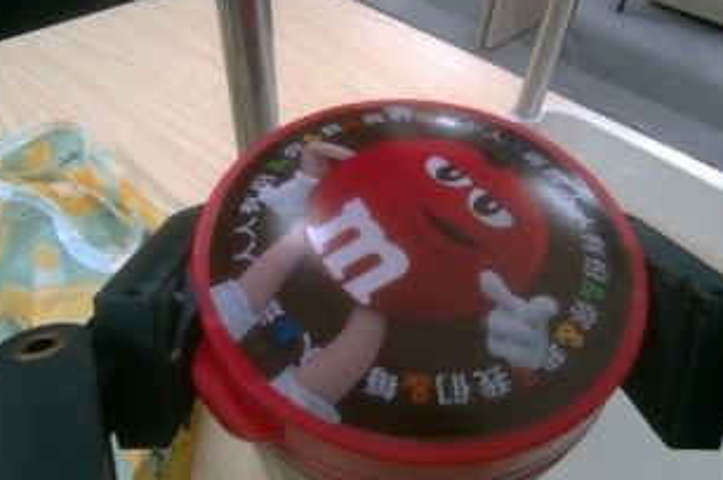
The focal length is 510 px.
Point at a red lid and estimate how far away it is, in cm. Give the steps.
Pixel: (418, 271)
Edges: (196, 284), (643, 290)
Size in the image = sqrt((643 - 196)^2 + (290 - 284)^2) = 447 px
Physical size ≈ 6.4 cm
Distance from the camera = focal length * physical size / size in the image = 510 * 6.4 / 447 = 7.3 cm
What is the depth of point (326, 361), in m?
0.07
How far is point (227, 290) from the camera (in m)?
0.07
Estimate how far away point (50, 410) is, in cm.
5.2
